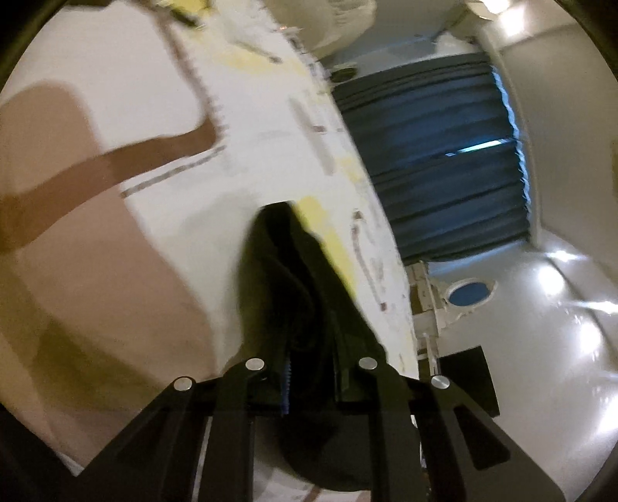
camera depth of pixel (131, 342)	0.074 metres.
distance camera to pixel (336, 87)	2.491 metres.
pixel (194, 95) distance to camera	0.150 metres.
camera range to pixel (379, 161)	2.908 metres.
